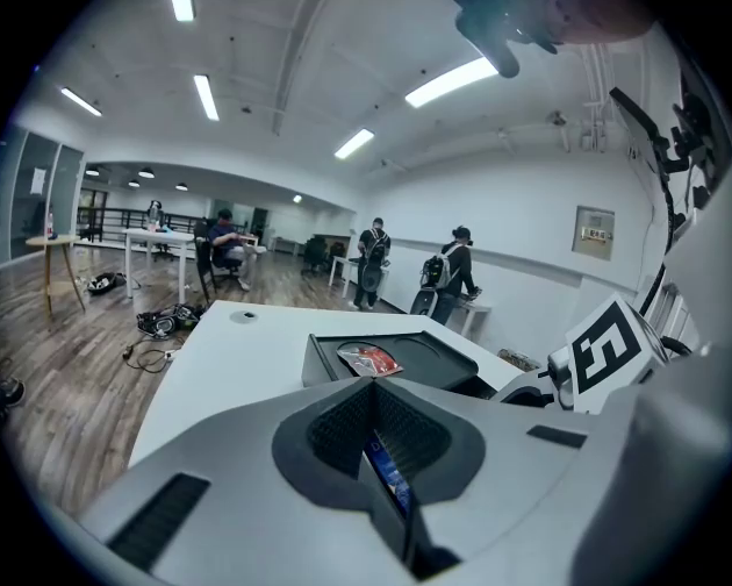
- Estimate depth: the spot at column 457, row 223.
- About 2.45 m
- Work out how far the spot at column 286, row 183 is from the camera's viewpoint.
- About 3.47 m
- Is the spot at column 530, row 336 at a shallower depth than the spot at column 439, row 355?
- No
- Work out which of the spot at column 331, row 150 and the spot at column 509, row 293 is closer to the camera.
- The spot at column 509, row 293
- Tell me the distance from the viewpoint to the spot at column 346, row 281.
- About 3.52 m
